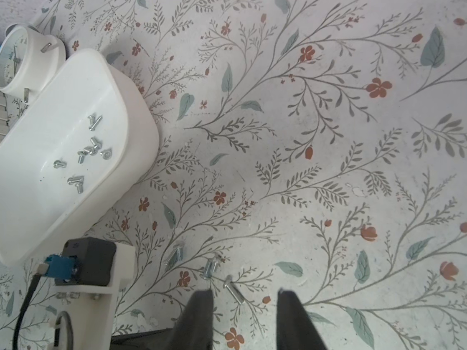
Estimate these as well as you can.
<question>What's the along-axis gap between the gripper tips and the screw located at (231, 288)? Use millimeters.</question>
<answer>121 millimeters.</answer>
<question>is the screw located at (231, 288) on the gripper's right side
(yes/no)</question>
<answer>No.</answer>
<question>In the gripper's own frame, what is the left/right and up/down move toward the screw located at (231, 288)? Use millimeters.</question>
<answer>Left: 13 millimeters / down: 143 millimeters.</answer>
